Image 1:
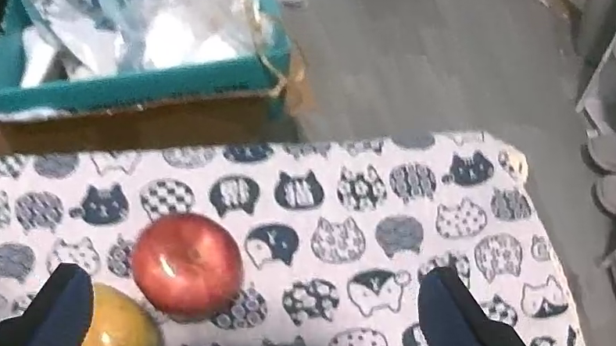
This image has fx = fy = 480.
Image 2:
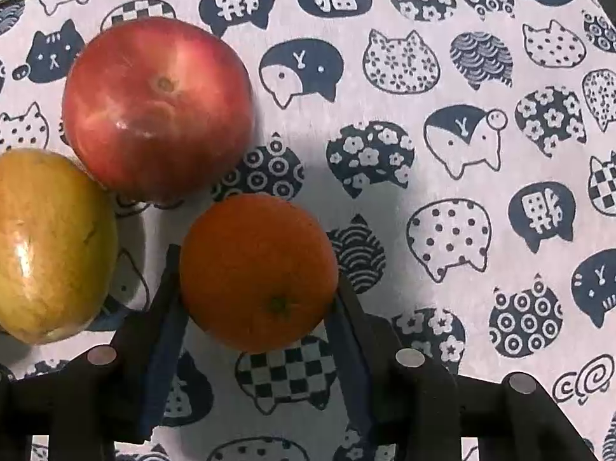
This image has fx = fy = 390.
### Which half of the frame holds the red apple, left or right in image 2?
Left

